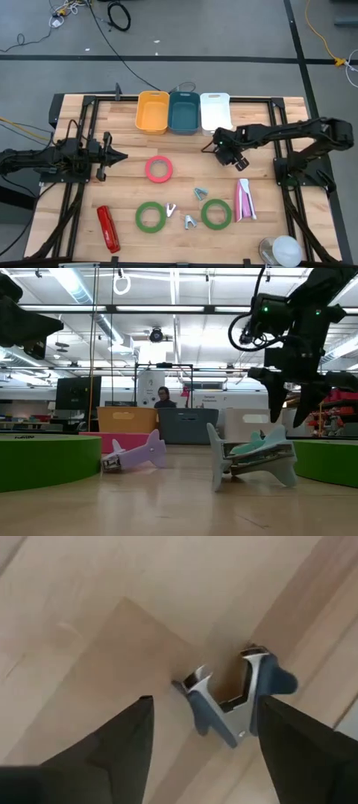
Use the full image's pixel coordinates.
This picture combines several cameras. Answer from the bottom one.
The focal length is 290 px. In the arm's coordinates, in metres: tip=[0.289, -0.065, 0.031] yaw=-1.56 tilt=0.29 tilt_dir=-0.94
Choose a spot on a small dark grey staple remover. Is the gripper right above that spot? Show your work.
Small dark grey staple remover: pixel (232, 703)
Spot straight below the gripper: (185, 682)
Offset right in the picture ≈ 0.025 m
Offset up in the picture ≈ -0.012 m
Picture right, in the arm's axes = (cos(yaw), sin(yaw)) = (cos(-1.56), sin(-1.56)) = (0.011, -1.000)
Picture up, in the arm's axes = (-sin(yaw), cos(yaw)) = (1.000, 0.011)
Move = offset right × picture right + offset up × picture up = 0.025 × (0.011, -1.000) + (-0.012) × (1.000, 0.011) = (-0.012, -0.025) m
Goal = tip + move = (0.289, -0.065) + (-0.012, -0.025) = (0.277, -0.090) m
Distance to move = √((-0.012)² + (-0.025)²) = 0.028 m
Lined up (within 0.02 m)? 0.028 ≥ 0.02, so no
